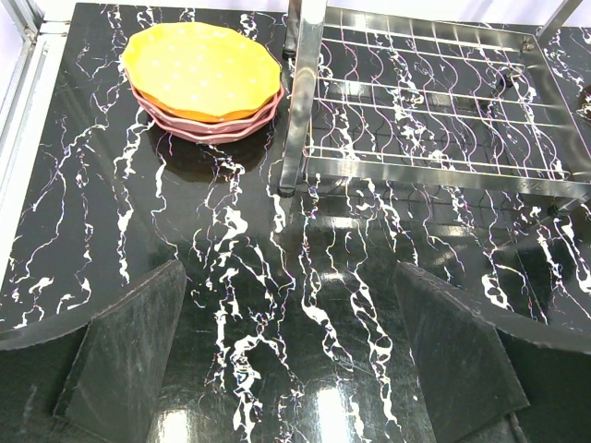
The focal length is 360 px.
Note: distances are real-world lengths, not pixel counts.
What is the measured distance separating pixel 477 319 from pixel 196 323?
12.93 inches

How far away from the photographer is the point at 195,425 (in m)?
0.328

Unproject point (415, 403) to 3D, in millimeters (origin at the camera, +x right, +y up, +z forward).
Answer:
(119, -180, 359)

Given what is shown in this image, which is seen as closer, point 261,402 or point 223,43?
point 261,402

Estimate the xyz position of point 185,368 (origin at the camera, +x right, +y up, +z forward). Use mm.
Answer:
(-109, -140, 348)

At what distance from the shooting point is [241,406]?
33.9 centimetres

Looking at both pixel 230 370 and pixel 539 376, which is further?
pixel 230 370

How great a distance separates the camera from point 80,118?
18.47 inches

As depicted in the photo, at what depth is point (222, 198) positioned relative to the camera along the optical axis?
0.440 metres

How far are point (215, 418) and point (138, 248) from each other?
19.5cm

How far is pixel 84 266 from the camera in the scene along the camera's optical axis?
381 mm

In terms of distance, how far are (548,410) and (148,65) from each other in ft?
1.665

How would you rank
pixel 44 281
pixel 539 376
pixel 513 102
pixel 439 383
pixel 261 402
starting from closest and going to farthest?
pixel 539 376, pixel 439 383, pixel 261 402, pixel 44 281, pixel 513 102

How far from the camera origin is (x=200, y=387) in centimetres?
34.2

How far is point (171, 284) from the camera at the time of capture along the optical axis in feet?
0.427

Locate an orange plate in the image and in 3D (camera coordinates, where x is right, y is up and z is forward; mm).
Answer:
[203, 68], at (-123, 206, 472)

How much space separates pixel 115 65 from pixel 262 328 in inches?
17.09

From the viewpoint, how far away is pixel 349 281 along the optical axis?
41.0 cm
